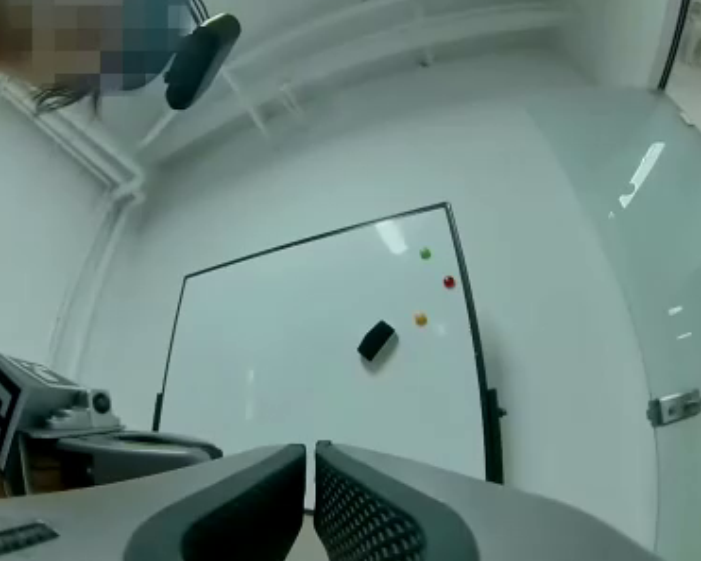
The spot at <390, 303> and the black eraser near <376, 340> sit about 12 cm from each other.
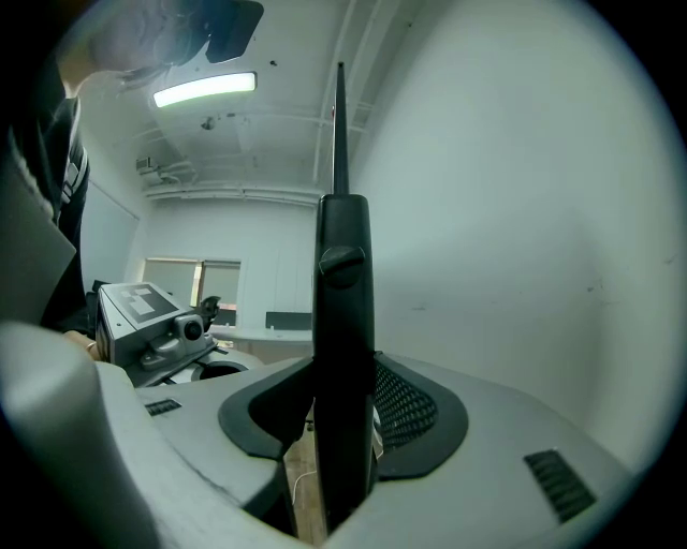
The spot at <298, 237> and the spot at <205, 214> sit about 164 cm from each other.
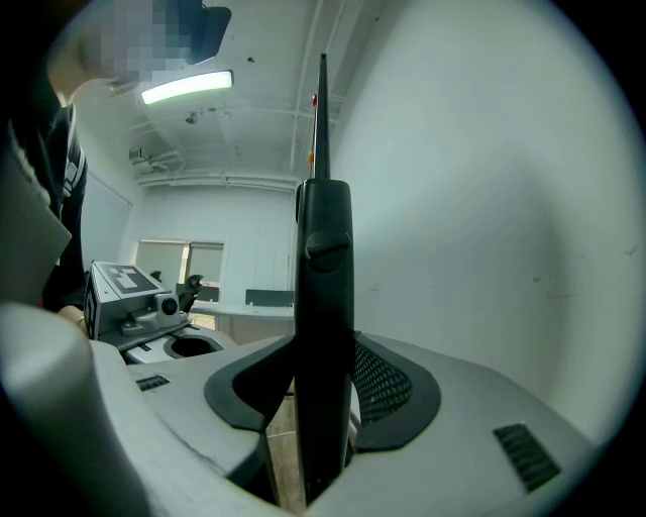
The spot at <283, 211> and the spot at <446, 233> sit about 243 cm from each other.
